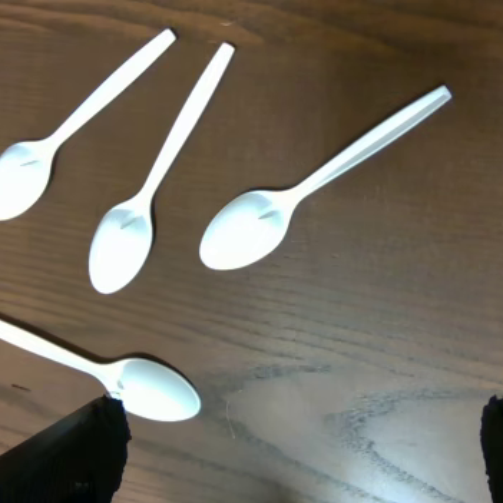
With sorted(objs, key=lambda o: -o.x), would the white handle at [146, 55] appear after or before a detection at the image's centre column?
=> after
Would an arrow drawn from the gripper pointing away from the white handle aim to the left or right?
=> right
